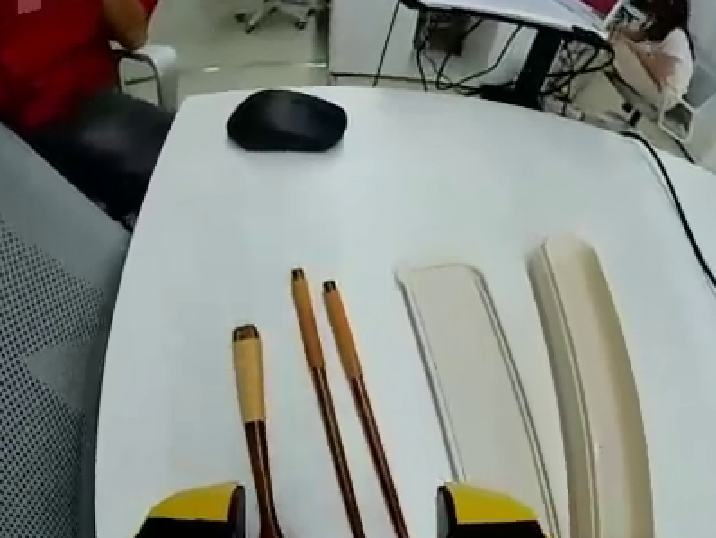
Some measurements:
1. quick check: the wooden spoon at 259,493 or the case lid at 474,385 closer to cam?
I'd say the wooden spoon.
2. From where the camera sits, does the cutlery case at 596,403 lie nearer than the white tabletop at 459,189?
yes
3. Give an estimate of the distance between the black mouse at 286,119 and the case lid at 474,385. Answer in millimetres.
Straight line: 233 mm.
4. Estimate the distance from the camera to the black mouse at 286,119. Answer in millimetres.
Roughly 281 mm.
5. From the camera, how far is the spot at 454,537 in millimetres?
The camera is 72 mm from the spot at 454,537.
